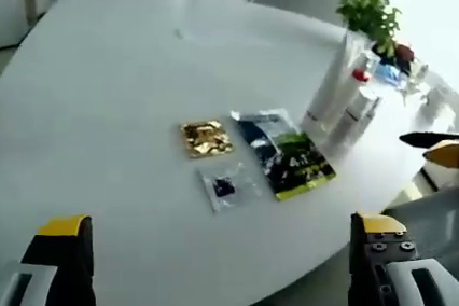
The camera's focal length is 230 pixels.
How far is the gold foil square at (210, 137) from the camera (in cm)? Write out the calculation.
True size ≈ 6.2 cm
Edges: (184, 141), (227, 135)
Apparent size = √((227 - 184)² + (141 - 135)²) = 43 px
Distance from the camera = focal length · true size / apparent size = 230 · 6.2 / 43 = 33.2 cm
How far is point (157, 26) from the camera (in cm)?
60.6
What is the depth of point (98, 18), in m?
0.592
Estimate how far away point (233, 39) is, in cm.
63.4
